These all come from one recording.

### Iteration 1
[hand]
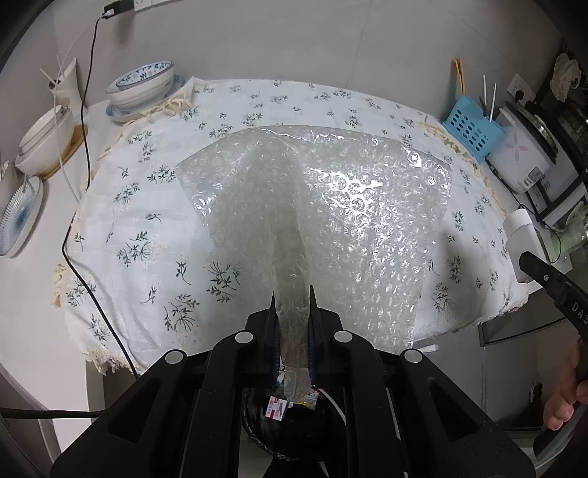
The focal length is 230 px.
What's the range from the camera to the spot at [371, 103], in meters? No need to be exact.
0.45
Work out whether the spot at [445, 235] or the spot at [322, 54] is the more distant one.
spot at [322, 54]
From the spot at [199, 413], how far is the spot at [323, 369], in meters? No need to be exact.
0.04
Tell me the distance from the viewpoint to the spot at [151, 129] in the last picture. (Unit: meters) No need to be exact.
0.31
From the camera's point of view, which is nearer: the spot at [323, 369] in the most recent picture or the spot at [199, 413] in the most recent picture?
spot at [199, 413] in the most recent picture

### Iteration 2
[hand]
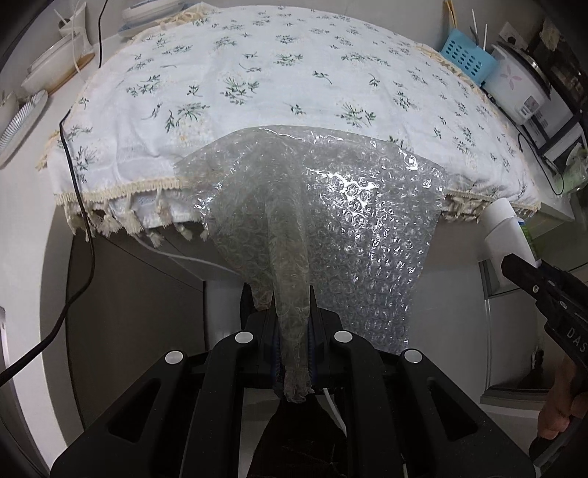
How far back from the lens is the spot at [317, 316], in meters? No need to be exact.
0.09
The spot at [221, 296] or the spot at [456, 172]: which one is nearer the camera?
spot at [456, 172]
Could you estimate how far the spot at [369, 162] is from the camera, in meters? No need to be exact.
0.15

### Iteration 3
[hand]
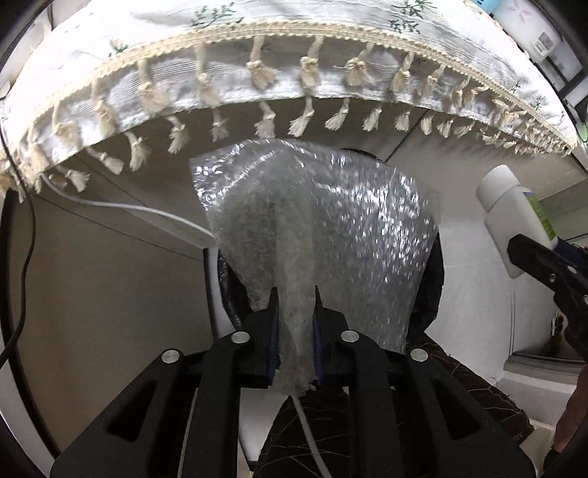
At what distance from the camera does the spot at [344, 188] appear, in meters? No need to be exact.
0.15
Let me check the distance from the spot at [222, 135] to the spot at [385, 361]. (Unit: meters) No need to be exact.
0.16
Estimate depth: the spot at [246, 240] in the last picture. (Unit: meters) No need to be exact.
0.15
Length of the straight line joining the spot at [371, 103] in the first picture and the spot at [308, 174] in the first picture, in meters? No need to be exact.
0.46
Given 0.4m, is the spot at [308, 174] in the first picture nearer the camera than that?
Yes.
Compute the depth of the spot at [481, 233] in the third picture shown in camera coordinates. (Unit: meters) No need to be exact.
0.95
